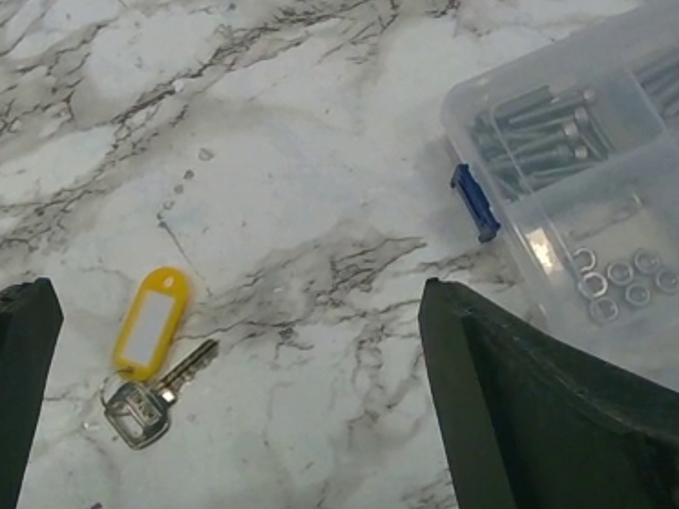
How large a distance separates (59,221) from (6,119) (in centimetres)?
6.0

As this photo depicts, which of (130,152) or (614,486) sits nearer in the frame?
(614,486)

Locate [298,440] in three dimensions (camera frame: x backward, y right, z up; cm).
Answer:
(-28.2, -1.6, -7.2)

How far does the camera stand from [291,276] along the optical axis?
0.974 ft

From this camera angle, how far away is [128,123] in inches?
12.41

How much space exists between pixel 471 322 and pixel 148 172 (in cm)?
22.1

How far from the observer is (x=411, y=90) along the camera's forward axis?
0.314 m

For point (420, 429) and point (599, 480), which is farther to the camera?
point (420, 429)

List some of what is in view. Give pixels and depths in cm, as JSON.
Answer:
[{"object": "yellow key", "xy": [150, 323], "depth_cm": 28.9}]

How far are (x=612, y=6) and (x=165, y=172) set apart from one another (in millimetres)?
209

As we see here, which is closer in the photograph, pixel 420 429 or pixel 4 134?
pixel 420 429

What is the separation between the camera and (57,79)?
32.2 centimetres

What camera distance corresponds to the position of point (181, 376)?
288 mm

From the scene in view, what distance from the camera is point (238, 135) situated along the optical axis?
31.2cm

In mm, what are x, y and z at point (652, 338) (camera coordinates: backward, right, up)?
(-261, 107, -29)

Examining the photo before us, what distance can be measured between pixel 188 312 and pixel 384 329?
80 millimetres

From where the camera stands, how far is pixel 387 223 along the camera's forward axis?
0.301m

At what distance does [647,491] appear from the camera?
0.069 metres
